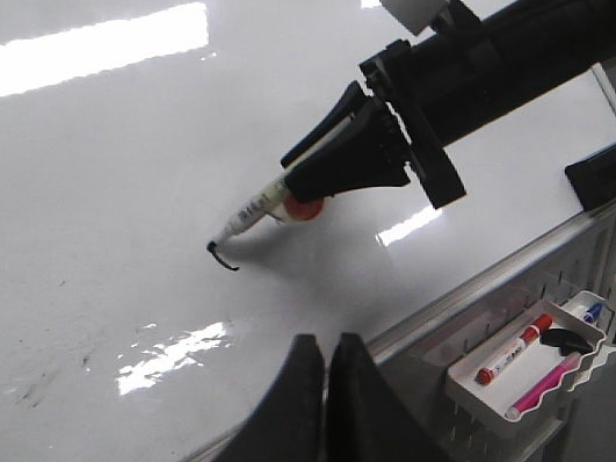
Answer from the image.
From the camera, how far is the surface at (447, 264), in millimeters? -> Maybe 481 mm.
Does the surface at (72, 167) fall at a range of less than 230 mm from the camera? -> nope
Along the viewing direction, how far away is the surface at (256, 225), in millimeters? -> I'd say 400 mm.
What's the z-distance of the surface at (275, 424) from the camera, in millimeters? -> Its depth is about 81 mm.
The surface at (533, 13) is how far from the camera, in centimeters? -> I'd say 30.0 cm.
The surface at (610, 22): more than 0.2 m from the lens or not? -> yep
